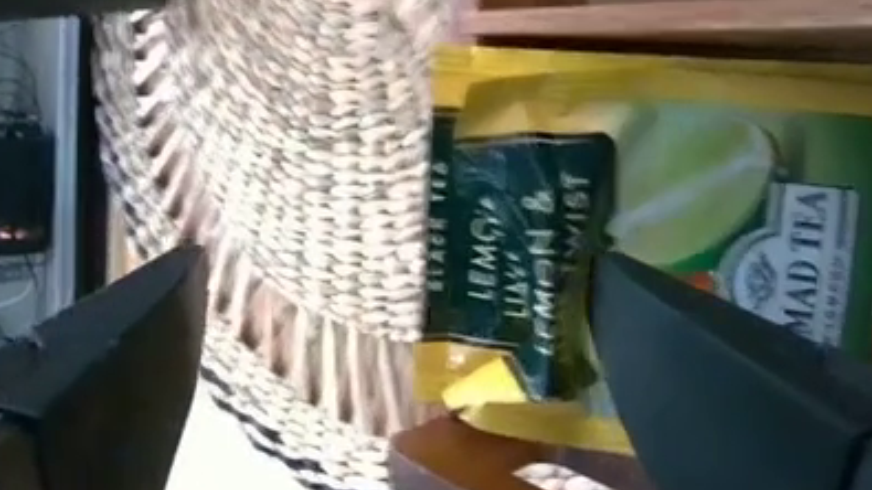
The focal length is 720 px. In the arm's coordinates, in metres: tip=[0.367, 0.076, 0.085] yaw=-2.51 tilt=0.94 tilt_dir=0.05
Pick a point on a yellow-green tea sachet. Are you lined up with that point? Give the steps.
Yellow-green tea sachet: pixel (586, 246)
Going straight down, the gripper lands at: (488, 283)
Error right in the image: about 0.016 m
Error up in the image: about 0.006 m
Image right, in the arm's axes = (cos(yaw), sin(yaw)) = (cos(-2.51), sin(-2.51)) = (-0.807, -0.590)
Image up, in the arm's axes = (-sin(yaw), cos(yaw)) = (0.590, -0.807)
Move = error right * image right + error up * image up = 0.016 * (-0.807, -0.590) + 0.006 * (0.590, -0.807) = (-0.009, -0.014) m
Goal = tip + move = (0.367, 0.076) + (-0.009, -0.014) = (0.358, 0.062) m
Distance to move = sqrt((-0.009)^2 + (-0.014)^2) = 0.017 m
Lined up (within 0.02 m)? 0.017 < 0.02, so yes
